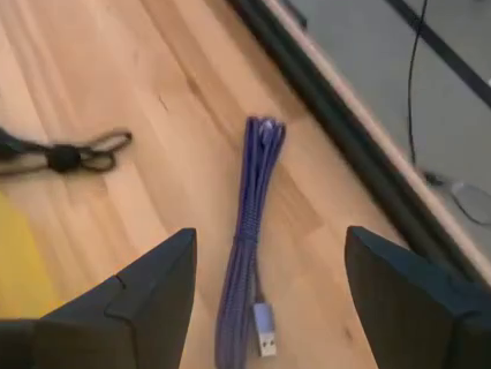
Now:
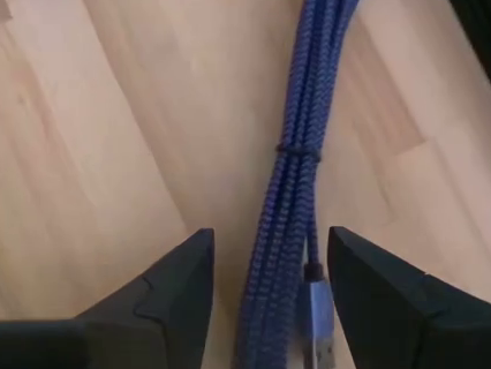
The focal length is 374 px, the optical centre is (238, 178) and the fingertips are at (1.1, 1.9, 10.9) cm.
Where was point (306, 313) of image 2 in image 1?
[253, 320]
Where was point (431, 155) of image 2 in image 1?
[328, 231]
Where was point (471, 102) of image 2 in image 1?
[352, 199]
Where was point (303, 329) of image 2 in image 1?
[254, 329]
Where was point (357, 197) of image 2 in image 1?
[285, 260]
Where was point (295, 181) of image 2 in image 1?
[244, 253]
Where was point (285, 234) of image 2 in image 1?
[240, 281]
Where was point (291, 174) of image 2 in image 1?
[241, 250]
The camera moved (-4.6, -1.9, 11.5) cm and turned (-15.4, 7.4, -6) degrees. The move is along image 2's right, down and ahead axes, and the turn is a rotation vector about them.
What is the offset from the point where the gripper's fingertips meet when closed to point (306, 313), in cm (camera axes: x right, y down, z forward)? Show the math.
Match in image 1: (253, 320)
Lens distortion: small
Without the rotation = (253, 320) rotated by (15.4, -7.4, 6) degrees = (196, 212)
Parallax in x = 196 - 306 = -110 px
Pixels from centre = 196 - 238 = -42 px
Depth = (focal length × move right - pixels from centre × move ahead) / parallax = (374 × (-4.6) - (-42) × 11.5) / (-110) = (-1720.4 - (-483)) / (-110) = -1237.4 / (-110) = 11.2 cm
Right of the camera = (x - centre x) × depth / focal length = (306 - 238) × 11.2 / 374 = 2.0 cm
Down from the camera = (y - centre y) × depth / focal length = (313 - 178) × 11.2 / 374 = 4.0 cm
Offset = (right, down, depth) - fingertips = (2.0, 4.0, 11.2) - (1.1, 1.9, 10.9) = (0.9, 2.1, 0.3) cm
If I closed now, would that point be between the fingertips? no
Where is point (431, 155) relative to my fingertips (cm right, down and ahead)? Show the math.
Match in image 1: (328, 231)
Lens distortion: small
Without the rotation = (328, 231) rotated by (15.4, -7.4, 6) degrees = (277, 136)
Parallax in x = 277 - 431 = -154 px
Pixels from centre = 277 - 238 = 39 px
Depth = (focal length × move right - pixels from centre × move ahead) / parallax = (374 × (-4.6) - 39 × 11.5) / (-154) = (-1720.4 - 448.5) / (-154) = -2168.9 / (-154) = 14.1 cm
Right of the camera = (x - centre x) × depth / focal length = (431 - 238) × 14.1 / 374 = 7.3 cm
Down from the camera = (y - centre y) × depth / focal length = (155 - 178) × 14.1 / 374 = -0.9 cm
Offset = (right, down, depth) - fingertips = (7.3, -0.9, 14.1) - (1.1, 1.9, 10.9) = (6.2, -2.8, 3.2) cm
If I closed now, would that point be between the fingertips? no
